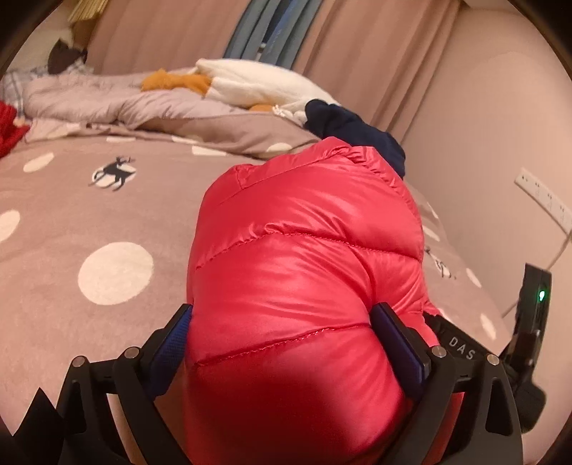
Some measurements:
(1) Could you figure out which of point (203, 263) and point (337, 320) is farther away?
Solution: I think point (203, 263).
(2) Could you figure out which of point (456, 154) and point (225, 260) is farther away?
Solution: I think point (456, 154).
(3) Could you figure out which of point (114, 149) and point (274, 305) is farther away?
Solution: I think point (114, 149).
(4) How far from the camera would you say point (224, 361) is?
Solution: Depth: 7.4 cm.
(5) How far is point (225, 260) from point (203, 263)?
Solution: Close to 1.7 cm.
